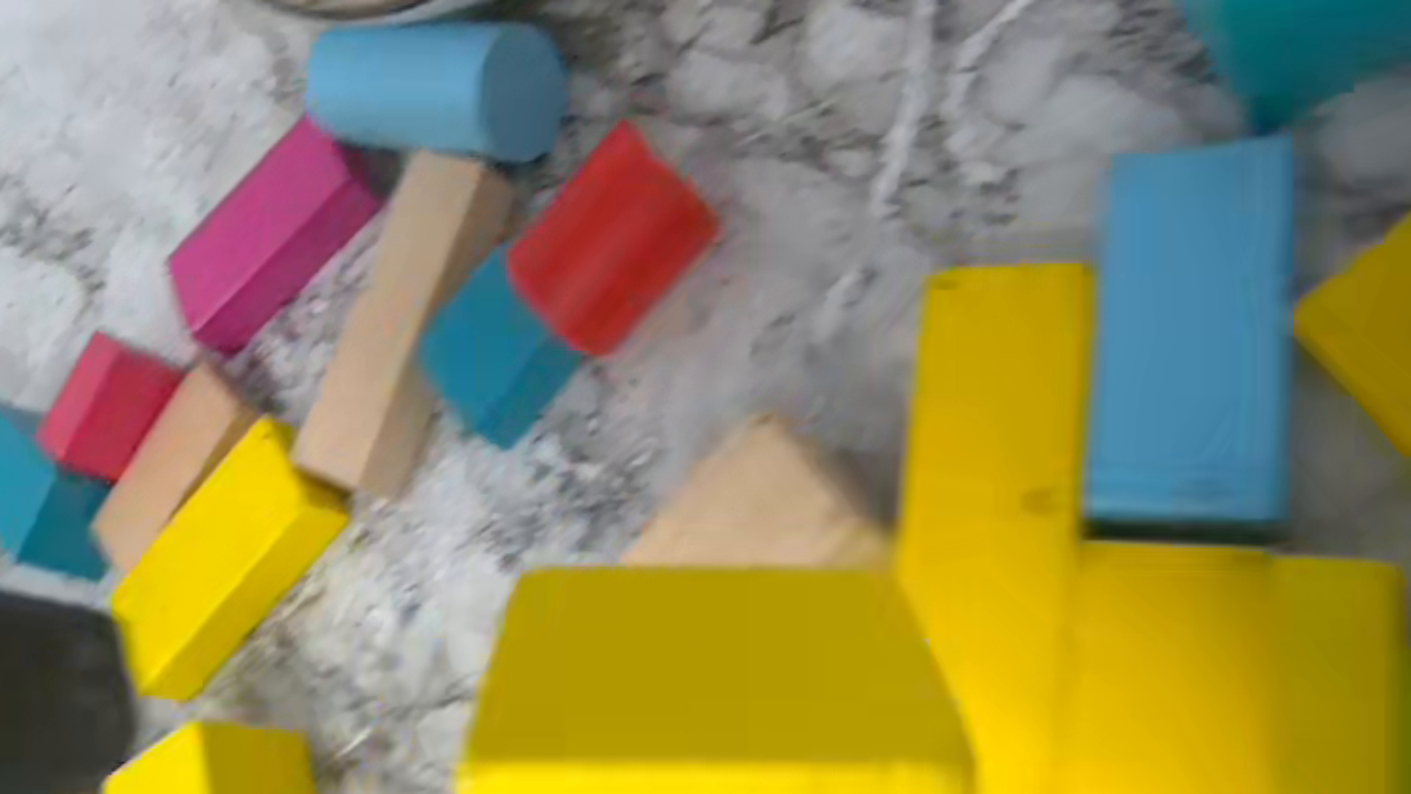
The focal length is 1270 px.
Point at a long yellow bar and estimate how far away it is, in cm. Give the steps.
Position in the image: (995, 453)
Edge pixels: (897, 554), (1074, 567)
Span in the image = √((1074 - 897)² + (567 - 554)²) = 177 px
True span ≈ 2.9 cm
Depth = focal length × true span / span in the image = 1270 × 2.9 / 177 = 20.8 cm
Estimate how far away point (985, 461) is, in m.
0.212
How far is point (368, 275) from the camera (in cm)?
32.5
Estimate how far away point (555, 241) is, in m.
0.257
